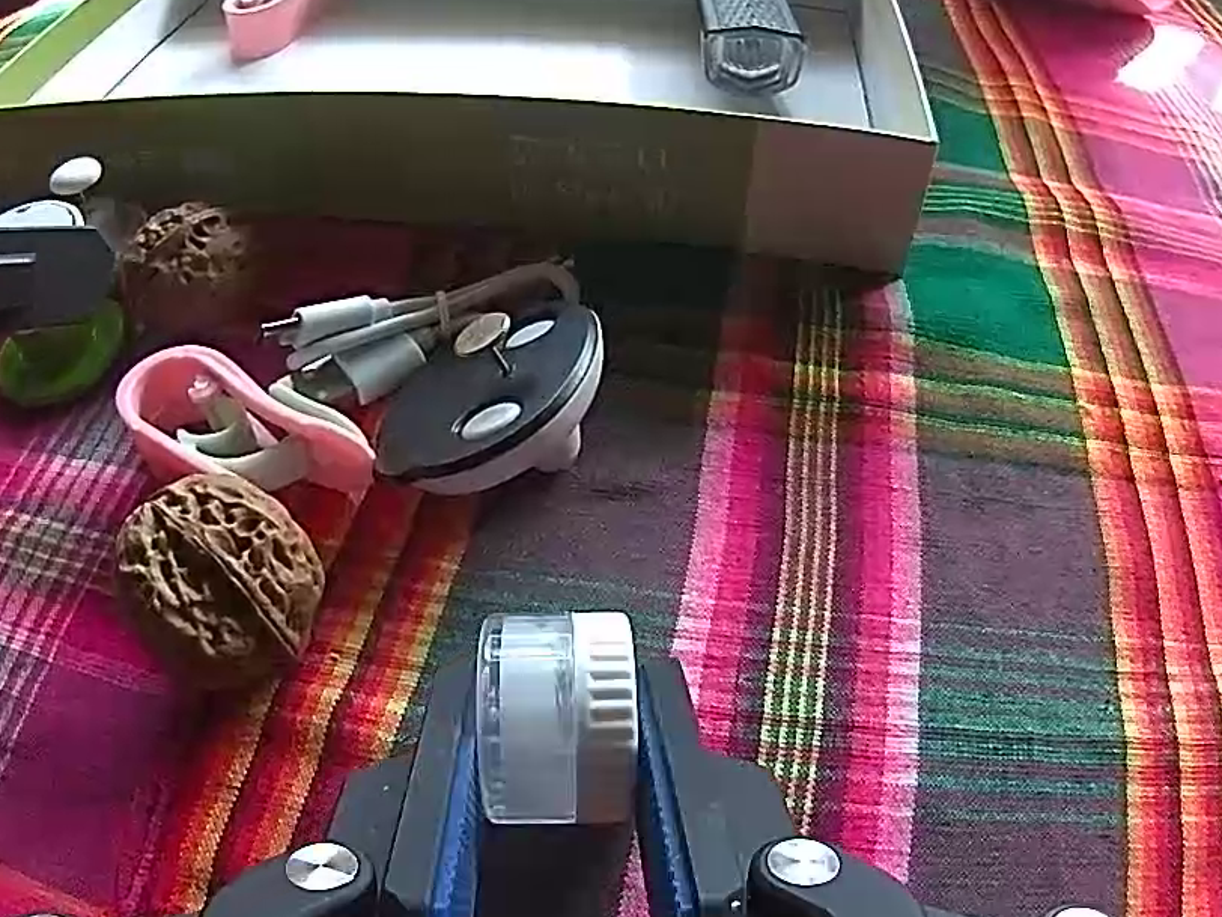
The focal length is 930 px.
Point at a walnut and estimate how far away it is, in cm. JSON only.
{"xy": [223, 575], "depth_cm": 12.1}
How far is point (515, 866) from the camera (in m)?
0.119
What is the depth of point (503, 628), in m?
0.114
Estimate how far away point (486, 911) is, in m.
0.114
